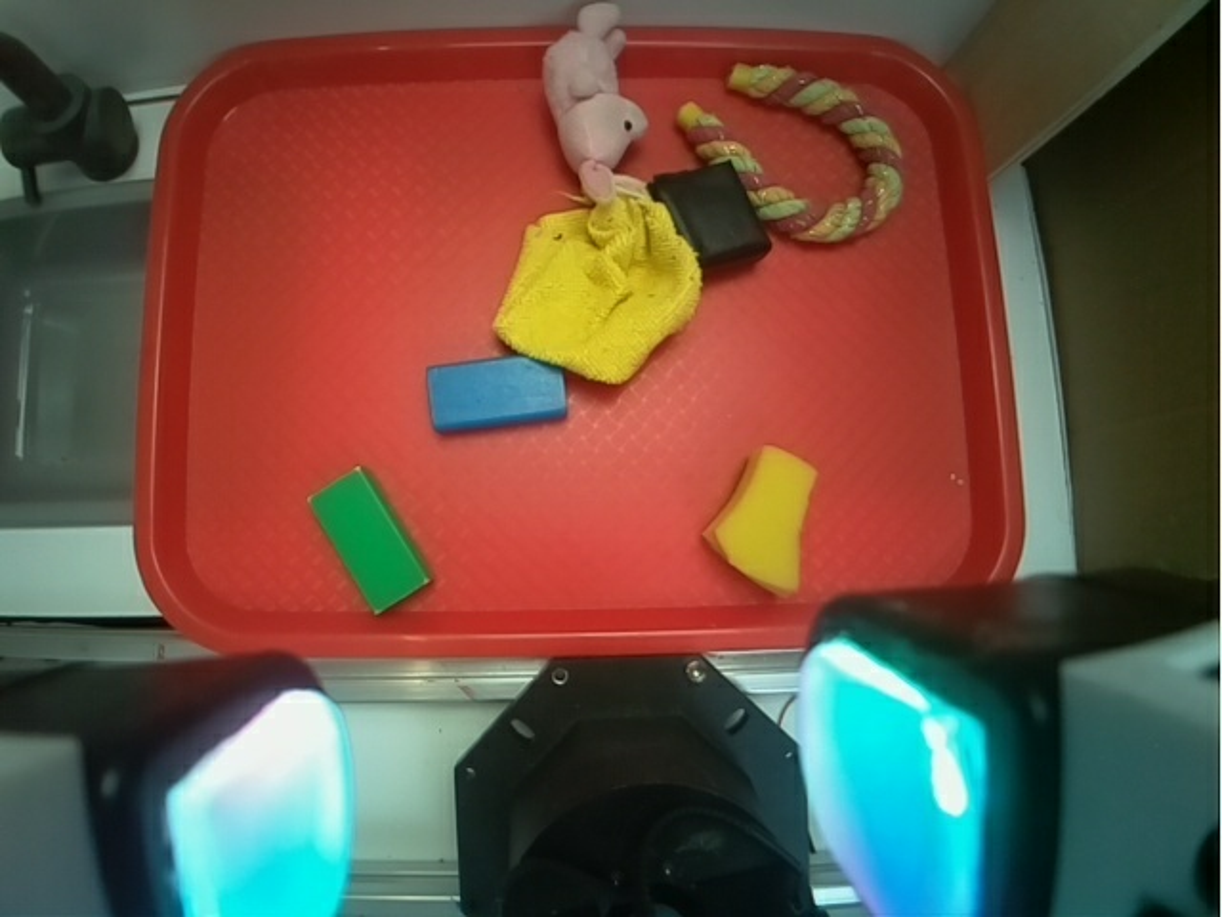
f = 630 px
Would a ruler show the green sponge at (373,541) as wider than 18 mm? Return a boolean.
True
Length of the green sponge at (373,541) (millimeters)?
59 mm
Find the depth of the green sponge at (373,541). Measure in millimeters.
273 mm
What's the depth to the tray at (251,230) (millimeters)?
299 mm
